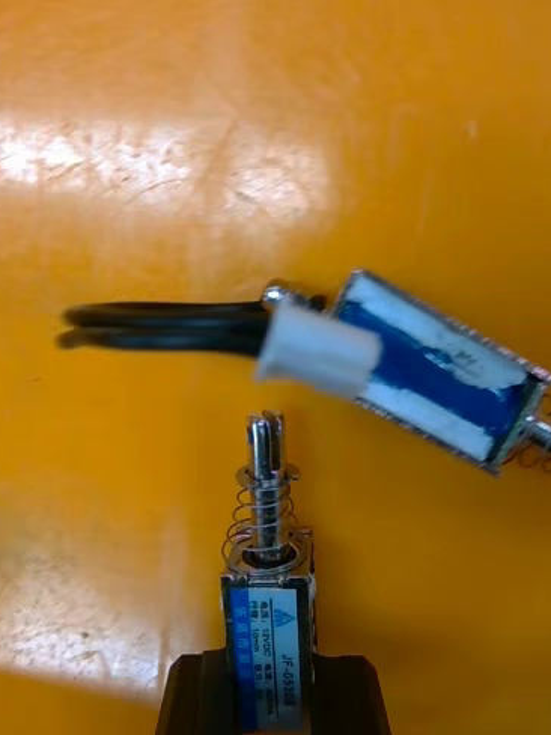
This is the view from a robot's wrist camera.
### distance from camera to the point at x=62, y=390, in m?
0.100 m.

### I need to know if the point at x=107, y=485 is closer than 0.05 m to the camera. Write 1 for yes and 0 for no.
0

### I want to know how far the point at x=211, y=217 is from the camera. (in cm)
9.1 cm.

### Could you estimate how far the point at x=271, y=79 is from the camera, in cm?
8.6 cm.

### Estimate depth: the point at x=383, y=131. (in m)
0.086 m.

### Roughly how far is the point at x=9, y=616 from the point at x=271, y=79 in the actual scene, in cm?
10.6 cm.

